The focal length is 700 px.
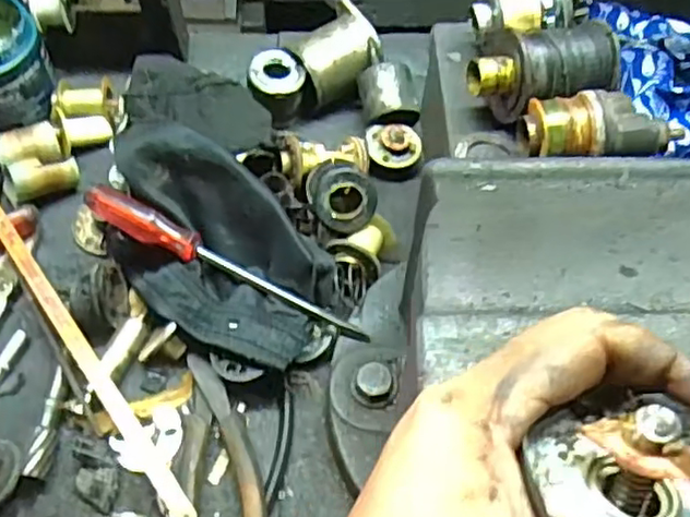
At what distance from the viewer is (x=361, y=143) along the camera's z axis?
59.1 cm

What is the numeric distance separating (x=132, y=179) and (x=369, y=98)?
227mm

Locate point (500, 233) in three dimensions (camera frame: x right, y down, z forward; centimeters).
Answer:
(6.2, -1.0, 28.5)

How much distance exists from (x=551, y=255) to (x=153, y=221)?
317 mm

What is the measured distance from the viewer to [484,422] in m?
0.152

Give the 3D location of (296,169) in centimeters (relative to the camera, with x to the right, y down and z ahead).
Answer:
(-3.9, -7.1, 56.1)

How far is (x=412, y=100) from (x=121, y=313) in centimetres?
30.7

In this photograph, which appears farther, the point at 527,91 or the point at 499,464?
the point at 527,91

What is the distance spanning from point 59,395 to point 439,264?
1.117 ft

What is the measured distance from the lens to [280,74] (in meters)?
0.623

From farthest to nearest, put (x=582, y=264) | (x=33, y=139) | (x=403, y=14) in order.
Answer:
(x=403, y=14) > (x=33, y=139) > (x=582, y=264)

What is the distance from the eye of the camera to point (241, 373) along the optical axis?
479mm

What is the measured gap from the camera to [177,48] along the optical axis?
65.3cm

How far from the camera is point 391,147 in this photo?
0.608 meters

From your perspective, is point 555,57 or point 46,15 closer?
point 555,57

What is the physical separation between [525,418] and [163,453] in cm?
37.3

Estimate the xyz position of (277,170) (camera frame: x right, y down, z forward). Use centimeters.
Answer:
(-5.4, -7.1, 56.5)

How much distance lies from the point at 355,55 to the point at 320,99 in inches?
1.97

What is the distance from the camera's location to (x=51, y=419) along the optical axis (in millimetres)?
480

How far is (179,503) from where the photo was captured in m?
0.433

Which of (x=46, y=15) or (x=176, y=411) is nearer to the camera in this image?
(x=176, y=411)

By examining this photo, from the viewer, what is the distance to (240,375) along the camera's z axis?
1.573ft

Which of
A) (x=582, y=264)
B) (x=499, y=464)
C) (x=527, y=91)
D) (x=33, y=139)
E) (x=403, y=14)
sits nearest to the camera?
(x=499, y=464)
